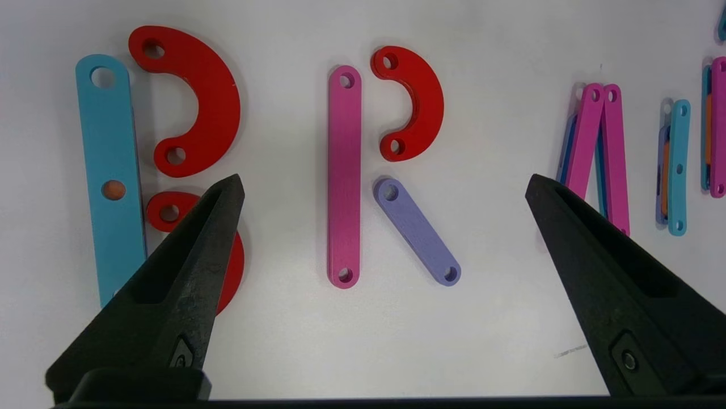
Of the red curve seen at 430,104 and the blue bar seen at 110,175, which is a longer way from the camera?
[a] the red curve
[b] the blue bar
Answer: a
Of the slanting purple bar seen at 418,232 and the spot at 637,63, which is a longer way from the camera?
[a] the spot at 637,63
[b] the slanting purple bar seen at 418,232
Answer: a
Of the spot at 343,383 and the spot at 526,338, which is a longer way from the camera?
[a] the spot at 526,338
[b] the spot at 343,383
Answer: a
Of the spot at 49,81 and the spot at 677,150, which is a longer way from the camera?
[a] the spot at 49,81
[b] the spot at 677,150
Answer: b
Of the spot at 549,335 and the spot at 250,169, which is a longer way from the camera?
[a] the spot at 250,169
[b] the spot at 549,335
Answer: b
